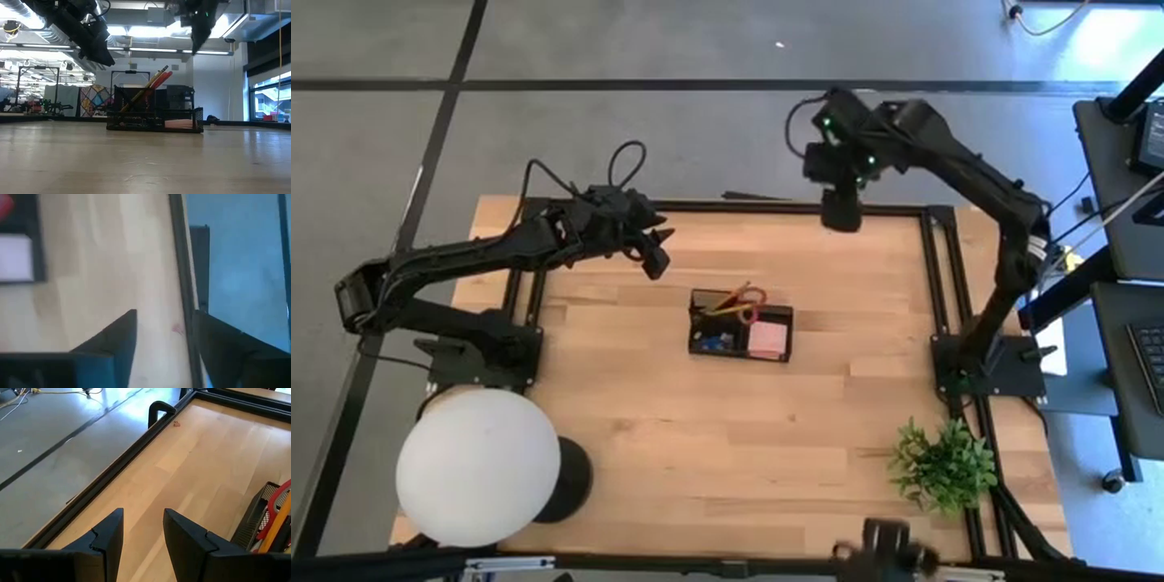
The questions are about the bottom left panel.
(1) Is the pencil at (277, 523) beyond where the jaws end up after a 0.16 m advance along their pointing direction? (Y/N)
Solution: N
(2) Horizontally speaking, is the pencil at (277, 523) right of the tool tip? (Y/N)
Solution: Y
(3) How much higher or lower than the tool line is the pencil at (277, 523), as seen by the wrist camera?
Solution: down 0.046 m
